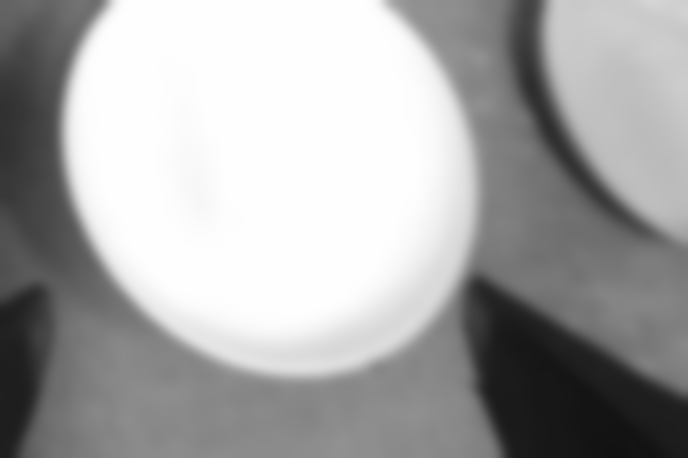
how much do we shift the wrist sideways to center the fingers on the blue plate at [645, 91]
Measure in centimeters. From here, 24.9 centimeters right.
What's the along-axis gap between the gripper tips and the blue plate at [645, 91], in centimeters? Something like 32.6 centimeters.
